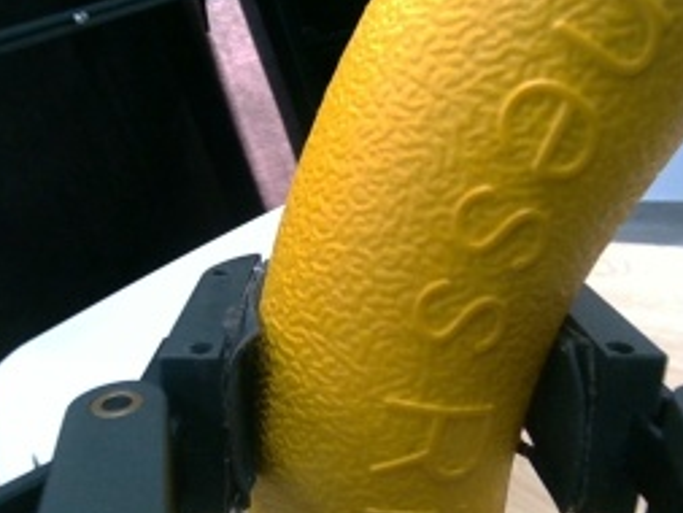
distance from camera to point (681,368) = 0.370 meters.
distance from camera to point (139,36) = 1.393 meters.
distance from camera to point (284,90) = 1.648 meters.
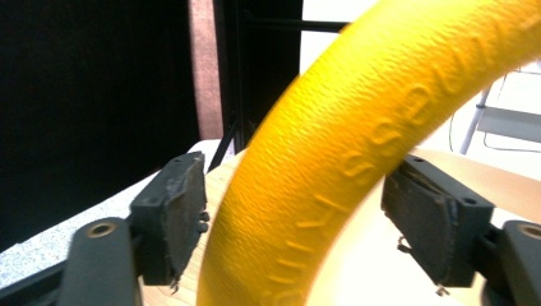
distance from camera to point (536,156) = 1.595 meters.
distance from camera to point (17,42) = 0.777 meters.
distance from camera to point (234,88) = 1.467 meters.
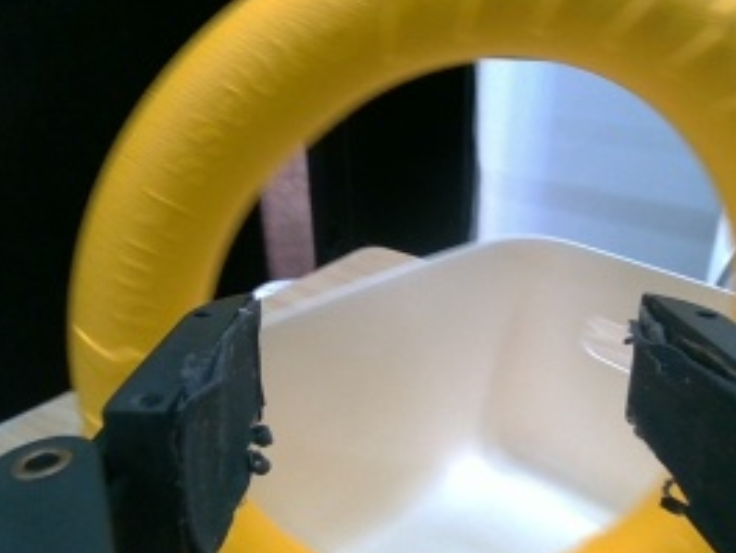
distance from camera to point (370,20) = 0.162 meters.
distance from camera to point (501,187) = 1.691 meters.
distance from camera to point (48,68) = 1.093 meters.
